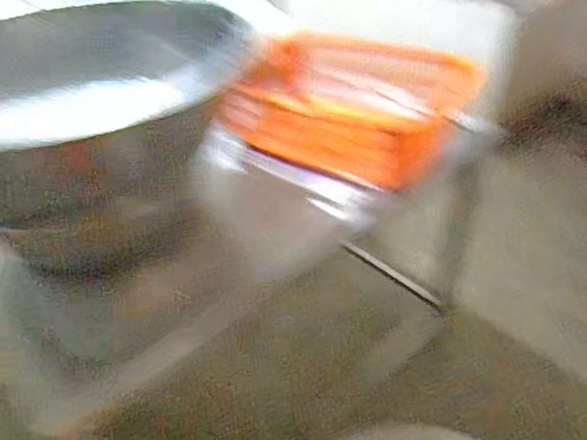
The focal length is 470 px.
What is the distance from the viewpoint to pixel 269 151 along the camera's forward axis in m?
1.019

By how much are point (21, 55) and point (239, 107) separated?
41.1 centimetres

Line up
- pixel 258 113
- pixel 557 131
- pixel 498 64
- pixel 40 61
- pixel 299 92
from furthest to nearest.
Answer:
pixel 557 131 → pixel 498 64 → pixel 299 92 → pixel 258 113 → pixel 40 61

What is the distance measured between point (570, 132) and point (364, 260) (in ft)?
4.812

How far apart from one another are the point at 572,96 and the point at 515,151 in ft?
1.476

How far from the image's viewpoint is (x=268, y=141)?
3.334ft

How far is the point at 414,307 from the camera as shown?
1.484 m

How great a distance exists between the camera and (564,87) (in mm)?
2245

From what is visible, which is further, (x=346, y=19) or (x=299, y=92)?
(x=346, y=19)

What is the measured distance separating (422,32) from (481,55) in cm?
31.8

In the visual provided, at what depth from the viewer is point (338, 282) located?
1.533 metres

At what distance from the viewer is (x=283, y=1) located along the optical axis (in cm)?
247.8

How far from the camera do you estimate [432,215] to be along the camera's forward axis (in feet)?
4.844

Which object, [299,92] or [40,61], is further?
[299,92]

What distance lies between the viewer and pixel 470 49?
2090mm

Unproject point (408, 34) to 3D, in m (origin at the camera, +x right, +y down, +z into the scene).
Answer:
(0.554, -0.896, 2.284)

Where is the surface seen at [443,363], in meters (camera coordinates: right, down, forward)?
(0.459, 0.442, 1.453)

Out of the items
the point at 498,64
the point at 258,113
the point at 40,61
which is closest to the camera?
the point at 40,61

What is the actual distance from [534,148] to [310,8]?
1373mm

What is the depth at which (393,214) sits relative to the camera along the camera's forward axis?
5.244 ft

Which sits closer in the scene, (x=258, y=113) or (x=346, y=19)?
(x=258, y=113)

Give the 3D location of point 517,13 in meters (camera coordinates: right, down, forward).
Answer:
(0.868, -0.799, 1.832)

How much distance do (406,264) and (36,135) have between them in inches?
46.50
